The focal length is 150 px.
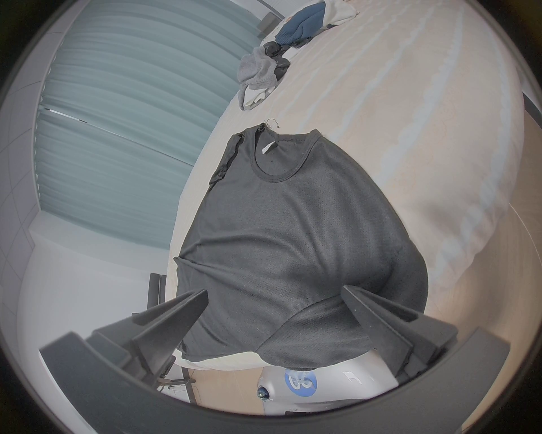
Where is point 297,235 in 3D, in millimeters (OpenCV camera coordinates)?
(27, 18, 142)

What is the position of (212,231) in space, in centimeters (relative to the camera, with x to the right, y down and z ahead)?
(-13.1, 3.3, 31.6)

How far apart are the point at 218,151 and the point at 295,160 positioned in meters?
0.49

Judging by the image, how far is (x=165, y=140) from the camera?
48.53 inches

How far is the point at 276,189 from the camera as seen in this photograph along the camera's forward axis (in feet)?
0.64

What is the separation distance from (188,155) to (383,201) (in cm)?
182.8

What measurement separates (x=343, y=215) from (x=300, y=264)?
0.187 ft

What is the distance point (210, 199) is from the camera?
412 mm

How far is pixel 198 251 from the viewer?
1.176 ft

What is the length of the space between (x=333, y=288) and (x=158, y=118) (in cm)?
181.8

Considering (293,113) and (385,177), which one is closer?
(385,177)

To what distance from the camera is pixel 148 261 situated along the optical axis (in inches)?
74.38

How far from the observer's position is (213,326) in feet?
0.69

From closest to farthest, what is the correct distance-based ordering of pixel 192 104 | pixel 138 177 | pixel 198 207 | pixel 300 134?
pixel 300 134, pixel 198 207, pixel 192 104, pixel 138 177

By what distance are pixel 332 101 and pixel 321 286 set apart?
227mm

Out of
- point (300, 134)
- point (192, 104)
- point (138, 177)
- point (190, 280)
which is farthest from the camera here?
point (138, 177)

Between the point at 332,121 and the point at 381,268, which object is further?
the point at 332,121

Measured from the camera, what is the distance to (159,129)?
112.8 centimetres

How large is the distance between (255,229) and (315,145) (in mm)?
131

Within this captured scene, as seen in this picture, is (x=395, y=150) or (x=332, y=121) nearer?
(x=395, y=150)

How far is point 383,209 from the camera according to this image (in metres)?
0.09

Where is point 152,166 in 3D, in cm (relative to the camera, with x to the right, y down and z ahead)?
(-137.2, -58.0, 135.0)

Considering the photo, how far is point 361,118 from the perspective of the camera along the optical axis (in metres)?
0.12
